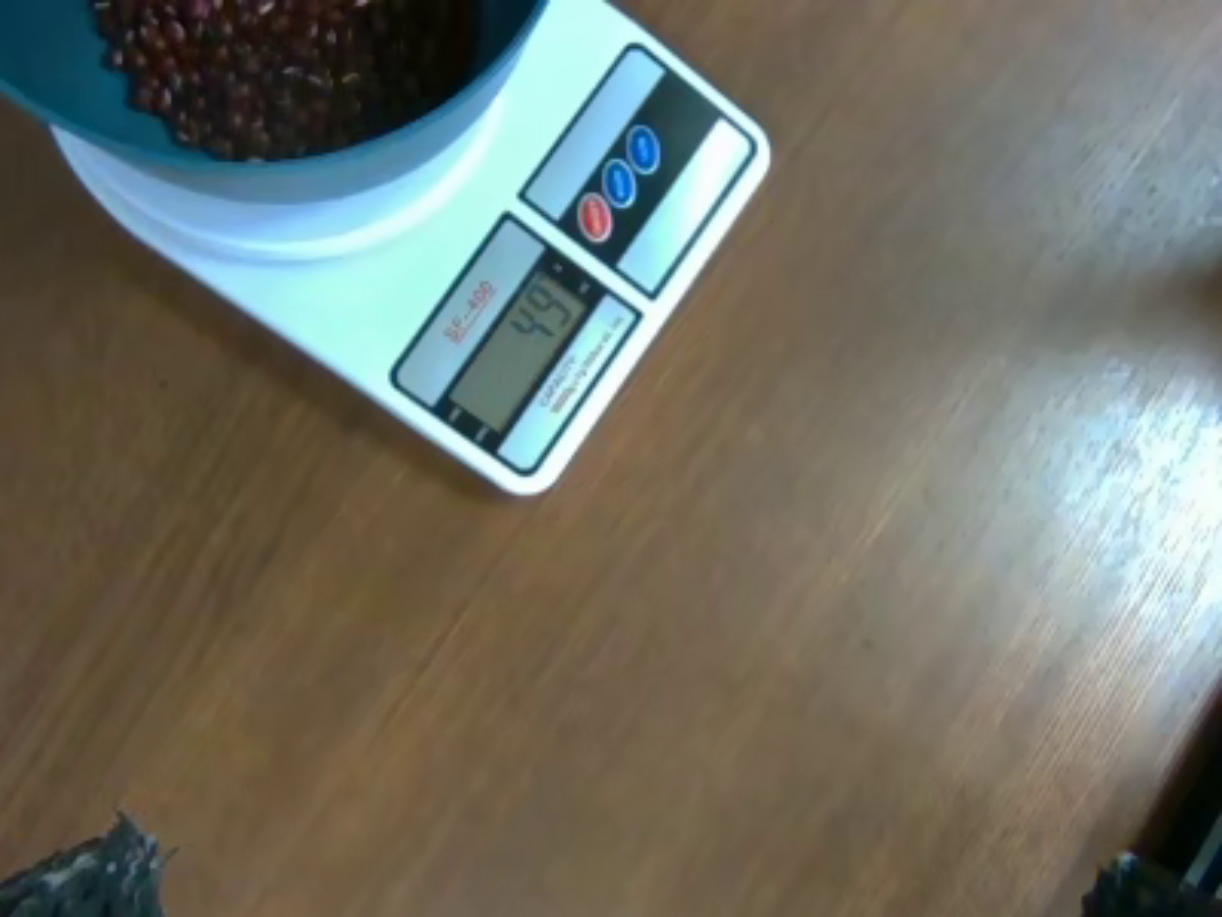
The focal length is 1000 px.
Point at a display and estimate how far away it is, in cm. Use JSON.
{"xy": [496, 383], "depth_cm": 32.1}
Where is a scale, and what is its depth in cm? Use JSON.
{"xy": [475, 285], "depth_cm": 31.8}
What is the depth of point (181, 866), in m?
0.319
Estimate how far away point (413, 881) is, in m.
0.328
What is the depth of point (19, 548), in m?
0.317
